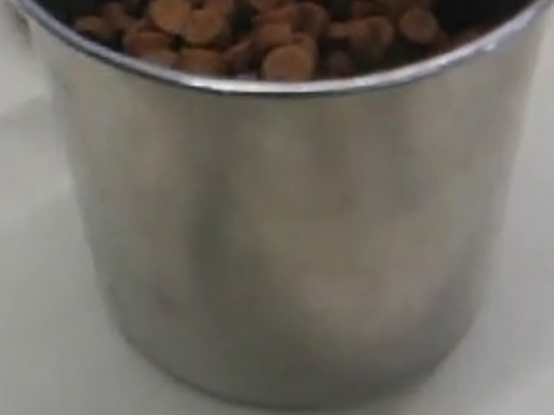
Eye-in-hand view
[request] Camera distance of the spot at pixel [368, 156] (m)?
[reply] 0.124 m.
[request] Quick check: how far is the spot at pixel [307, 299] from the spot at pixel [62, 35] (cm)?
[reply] About 5.4 cm apart.
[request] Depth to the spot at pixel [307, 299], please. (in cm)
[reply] Somewhere near 14.8 cm.
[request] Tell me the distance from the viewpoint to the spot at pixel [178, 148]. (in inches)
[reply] Estimated at 4.9 in.
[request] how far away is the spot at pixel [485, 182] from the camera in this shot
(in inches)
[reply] The spot at pixel [485, 182] sits about 5.9 in away.
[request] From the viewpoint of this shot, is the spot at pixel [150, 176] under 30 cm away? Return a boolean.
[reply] true
